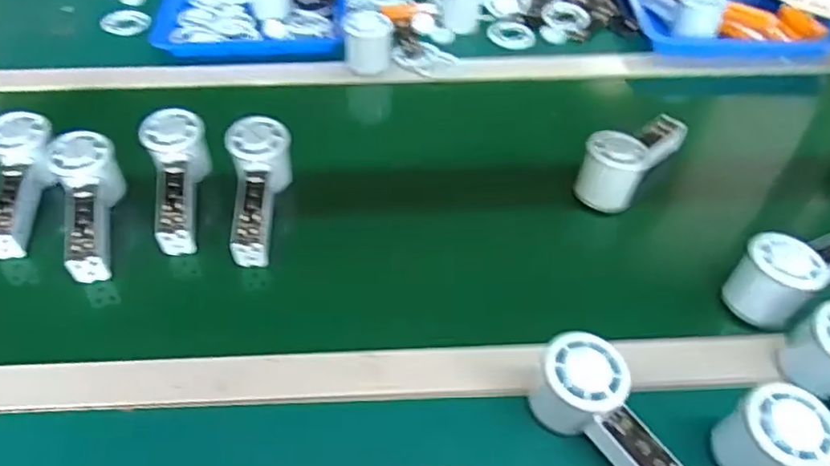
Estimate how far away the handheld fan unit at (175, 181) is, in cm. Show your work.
Opposite edges: (168, 108), (192, 254)
Physical size ≈ 14.7 cm
Apparent size = √((192 − 168)² + (254 − 108)²) = 148 px
Focal length ≈ 610 px
Depth = focal length × physical size / apparent size = 610 × 14.7 / 148 = 60.6 cm
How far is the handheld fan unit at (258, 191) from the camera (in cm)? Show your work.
Opposite edges: (256, 115), (264, 267)
Physical size ≈ 14.6 cm
Apparent size = √((264 − 256)² + (267 − 115)²) = 152 px
Depth = focal length × physical size / apparent size = 610 × 14.6 / 152 = 58.6 cm
